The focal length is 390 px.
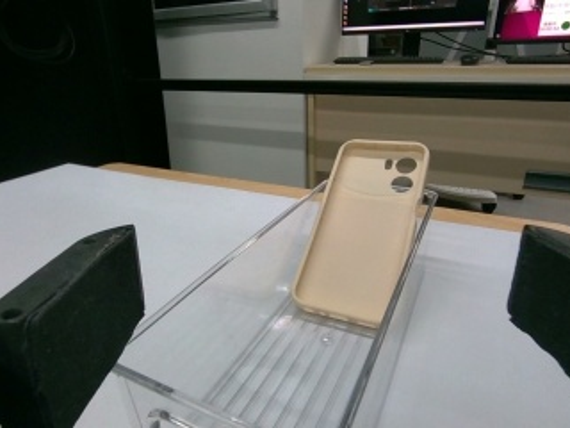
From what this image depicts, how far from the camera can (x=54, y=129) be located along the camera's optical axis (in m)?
1.464

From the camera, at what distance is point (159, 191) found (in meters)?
0.558

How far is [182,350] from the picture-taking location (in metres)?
0.204

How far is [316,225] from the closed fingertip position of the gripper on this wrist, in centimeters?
20.5

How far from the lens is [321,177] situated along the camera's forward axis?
1703 millimetres

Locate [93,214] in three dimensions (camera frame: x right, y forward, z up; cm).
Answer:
(-23.9, 48.5, -0.1)

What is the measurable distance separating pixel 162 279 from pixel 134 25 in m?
1.436

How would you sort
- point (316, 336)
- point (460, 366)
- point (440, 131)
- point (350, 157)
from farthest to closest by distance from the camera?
1. point (440, 131)
2. point (350, 157)
3. point (316, 336)
4. point (460, 366)

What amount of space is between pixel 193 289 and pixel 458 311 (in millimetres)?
199

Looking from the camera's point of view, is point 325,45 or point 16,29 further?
point 325,45

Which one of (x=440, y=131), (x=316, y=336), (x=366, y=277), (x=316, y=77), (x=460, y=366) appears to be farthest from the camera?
(x=316, y=77)

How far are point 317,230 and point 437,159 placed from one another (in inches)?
48.72

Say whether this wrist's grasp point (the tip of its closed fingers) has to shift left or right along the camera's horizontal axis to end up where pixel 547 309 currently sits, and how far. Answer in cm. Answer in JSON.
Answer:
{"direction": "right", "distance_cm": 4.4}

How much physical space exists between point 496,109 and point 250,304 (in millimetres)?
1301

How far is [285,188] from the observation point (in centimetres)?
62.3

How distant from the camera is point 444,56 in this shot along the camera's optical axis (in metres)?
1.718

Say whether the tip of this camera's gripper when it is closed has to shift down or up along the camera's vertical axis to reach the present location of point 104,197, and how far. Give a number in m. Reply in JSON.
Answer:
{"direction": "up", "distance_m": 0.030}

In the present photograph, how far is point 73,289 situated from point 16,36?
1.666 meters

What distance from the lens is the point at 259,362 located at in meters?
0.243

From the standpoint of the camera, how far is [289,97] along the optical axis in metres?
1.562

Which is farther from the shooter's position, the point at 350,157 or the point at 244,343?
the point at 350,157

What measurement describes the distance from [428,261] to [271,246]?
0.165m

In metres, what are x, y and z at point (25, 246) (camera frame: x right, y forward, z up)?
(-0.272, 0.407, -0.035)

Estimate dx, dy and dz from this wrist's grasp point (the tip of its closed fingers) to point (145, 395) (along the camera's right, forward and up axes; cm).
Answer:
(-6.3, 3.4, -6.2)

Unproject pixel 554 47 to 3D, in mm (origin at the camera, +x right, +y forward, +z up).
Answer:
(1041, 1467, 643)

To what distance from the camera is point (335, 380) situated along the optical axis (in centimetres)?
22.7
